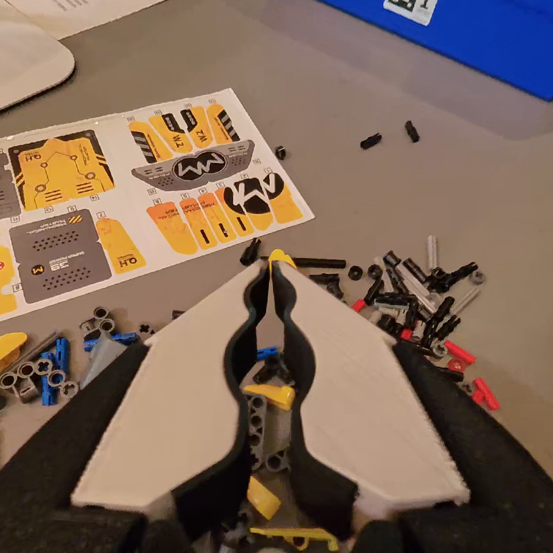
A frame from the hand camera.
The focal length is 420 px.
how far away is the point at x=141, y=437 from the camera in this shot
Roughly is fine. 7 cm
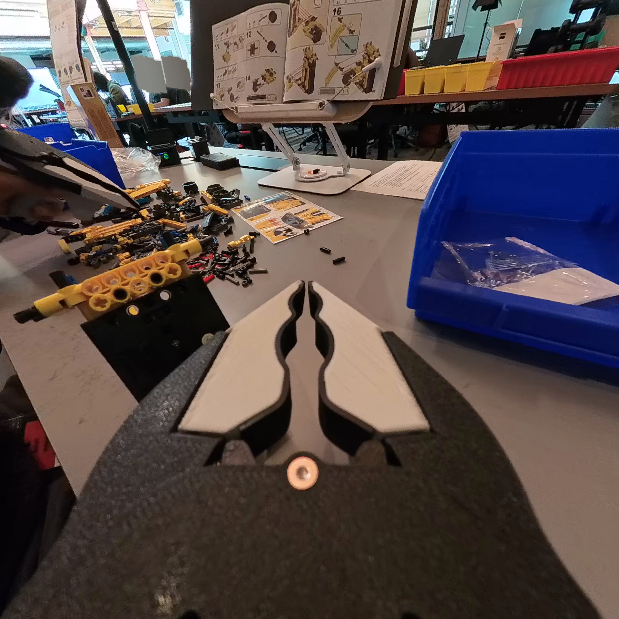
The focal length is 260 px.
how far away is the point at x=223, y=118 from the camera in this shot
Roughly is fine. 235 cm
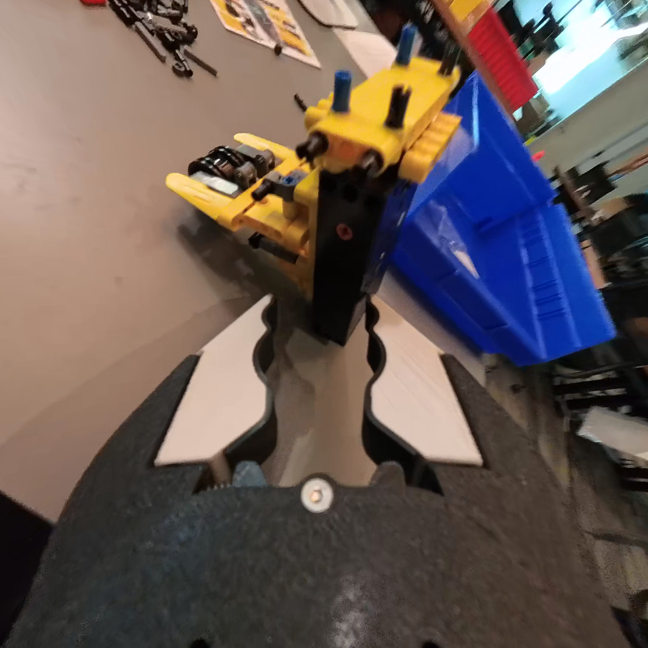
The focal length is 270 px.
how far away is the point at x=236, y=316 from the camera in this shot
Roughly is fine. 15 cm
